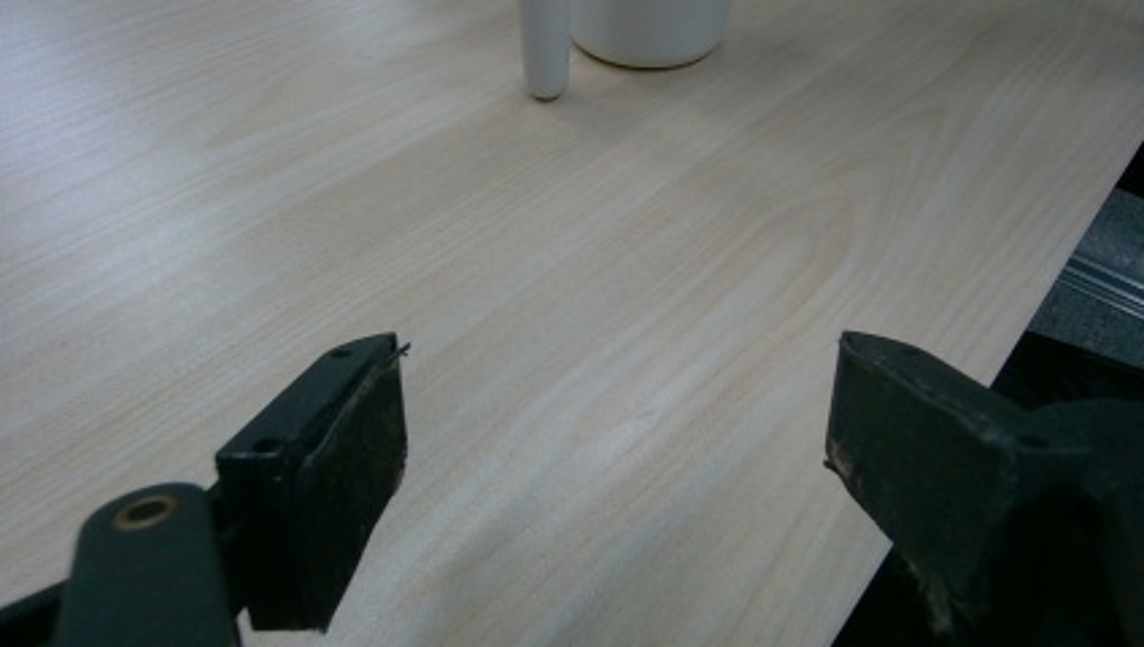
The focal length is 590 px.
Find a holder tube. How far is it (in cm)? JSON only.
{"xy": [540, 52], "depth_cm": 21.2}
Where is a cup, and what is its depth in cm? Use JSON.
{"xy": [651, 33], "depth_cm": 22.8}
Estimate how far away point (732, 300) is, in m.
0.168
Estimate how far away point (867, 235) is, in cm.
18.6
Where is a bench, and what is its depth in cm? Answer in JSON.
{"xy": [567, 270], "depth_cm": 17.4}
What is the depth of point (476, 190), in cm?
19.6
